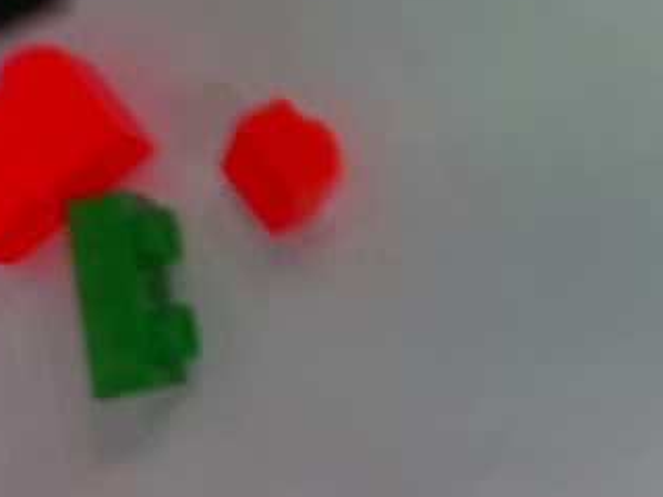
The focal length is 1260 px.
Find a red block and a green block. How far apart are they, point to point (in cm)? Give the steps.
Red block: at (52, 139), depth ≈ 20.0 cm
Green block: at (141, 336), depth ≈ 19.5 cm
Difference in the image plane ≈ 3.4 cm
Depth difference = 20.0 − 19.5 = 0.5 cm
Total distance = √(difference in the image plane² + depth difference²) = √(3.4² + 0.5²) = 3.4 cm
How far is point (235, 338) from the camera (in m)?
0.210
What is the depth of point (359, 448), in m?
0.205
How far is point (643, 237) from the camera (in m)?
0.207
